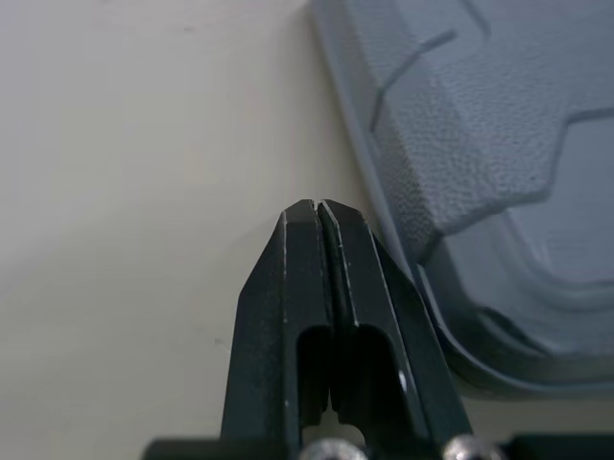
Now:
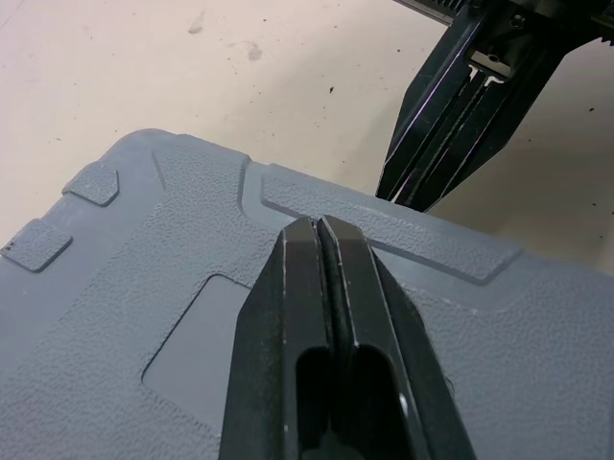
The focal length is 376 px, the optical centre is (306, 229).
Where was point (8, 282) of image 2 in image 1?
out of view
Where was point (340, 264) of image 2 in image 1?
on the gripper
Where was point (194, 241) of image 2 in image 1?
out of view
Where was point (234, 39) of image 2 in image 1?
out of view
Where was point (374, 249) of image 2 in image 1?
moved
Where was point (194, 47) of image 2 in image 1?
out of view
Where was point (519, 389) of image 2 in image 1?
out of view
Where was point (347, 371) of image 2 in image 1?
on the gripper
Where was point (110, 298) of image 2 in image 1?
out of view
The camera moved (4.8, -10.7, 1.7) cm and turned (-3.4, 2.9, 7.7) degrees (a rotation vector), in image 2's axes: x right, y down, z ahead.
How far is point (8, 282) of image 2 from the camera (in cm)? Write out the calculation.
Same point in image 1: out of view, so can't triangulate
Estimated depth ≈ 10.2 cm
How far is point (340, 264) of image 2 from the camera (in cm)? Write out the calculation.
Same point in image 1: it moves with the camera, so can't triangulate
Estimated depth ≈ 7.0 cm
